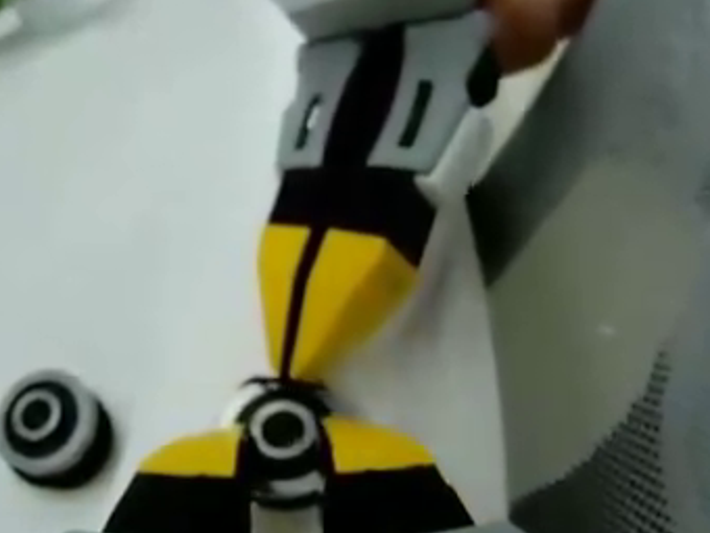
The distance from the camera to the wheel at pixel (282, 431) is 13.1 centimetres.
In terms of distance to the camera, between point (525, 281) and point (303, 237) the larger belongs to point (525, 281).
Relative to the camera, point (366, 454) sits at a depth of 9.6 centimetres.
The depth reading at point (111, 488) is 12.3 centimetres.
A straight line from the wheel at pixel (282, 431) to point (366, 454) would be 4.4 centimetres long.
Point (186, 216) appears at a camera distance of 22.0 centimetres.
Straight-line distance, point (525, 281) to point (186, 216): 17.8 centimetres.
